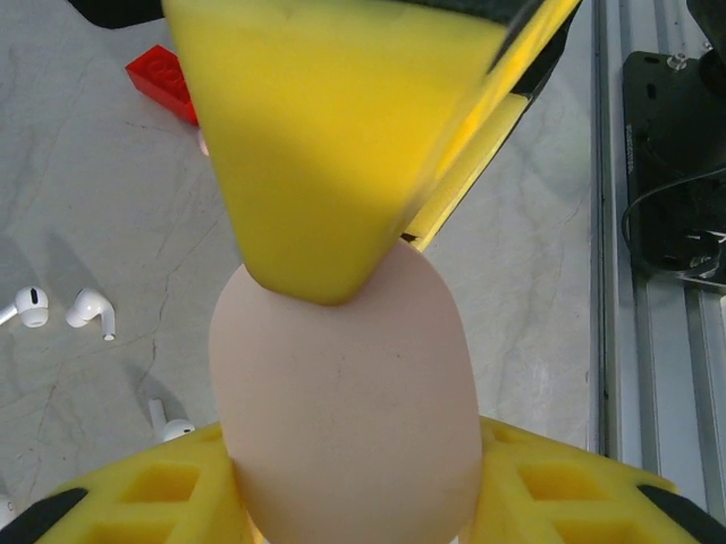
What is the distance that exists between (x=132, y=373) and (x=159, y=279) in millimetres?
57

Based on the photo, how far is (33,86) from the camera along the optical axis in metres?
0.34

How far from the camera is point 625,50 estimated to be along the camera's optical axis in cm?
35.8

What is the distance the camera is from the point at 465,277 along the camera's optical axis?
0.27 metres

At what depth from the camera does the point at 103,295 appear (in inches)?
10.26

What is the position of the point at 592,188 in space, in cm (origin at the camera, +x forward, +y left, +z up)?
(29.7, -15.8, 5.7)

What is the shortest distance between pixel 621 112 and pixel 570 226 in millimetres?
116

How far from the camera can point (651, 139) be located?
0.965 ft

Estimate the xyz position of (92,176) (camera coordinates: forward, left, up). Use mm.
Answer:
(300, 179, 66)

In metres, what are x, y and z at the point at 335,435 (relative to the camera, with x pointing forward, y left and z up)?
(0.065, 0.003, -0.024)

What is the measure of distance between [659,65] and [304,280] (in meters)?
0.40

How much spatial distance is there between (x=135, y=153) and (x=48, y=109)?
8.7 centimetres

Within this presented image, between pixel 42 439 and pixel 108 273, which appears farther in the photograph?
pixel 108 273

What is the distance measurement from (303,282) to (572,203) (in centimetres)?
27.7

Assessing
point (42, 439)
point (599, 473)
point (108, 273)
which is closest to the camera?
point (599, 473)

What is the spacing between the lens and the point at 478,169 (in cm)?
9.8

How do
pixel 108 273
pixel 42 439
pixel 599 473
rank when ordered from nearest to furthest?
pixel 599 473, pixel 42 439, pixel 108 273

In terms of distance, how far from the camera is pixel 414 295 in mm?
67

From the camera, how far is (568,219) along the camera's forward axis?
0.935ft

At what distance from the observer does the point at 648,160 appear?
29.4cm

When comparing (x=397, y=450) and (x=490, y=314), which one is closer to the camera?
(x=397, y=450)

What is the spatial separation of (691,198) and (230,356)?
0.32 m

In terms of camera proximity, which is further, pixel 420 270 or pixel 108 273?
pixel 108 273
